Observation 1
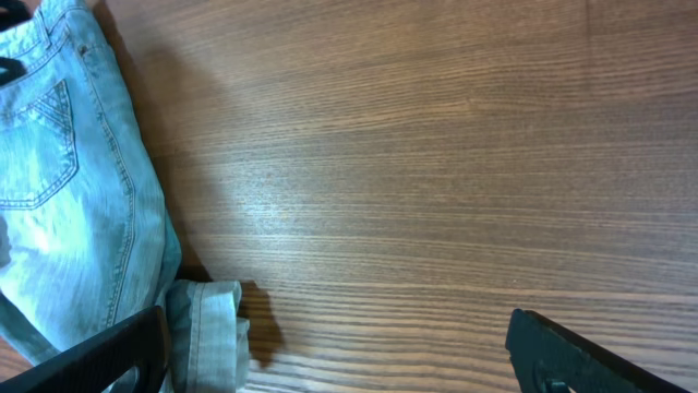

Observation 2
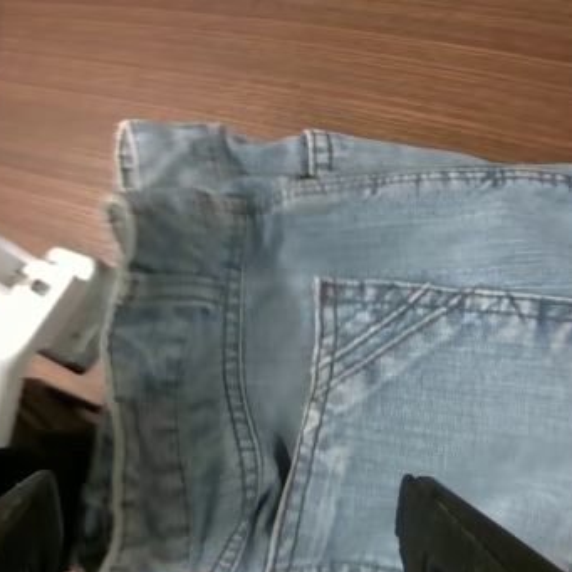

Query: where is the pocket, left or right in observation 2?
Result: Right.
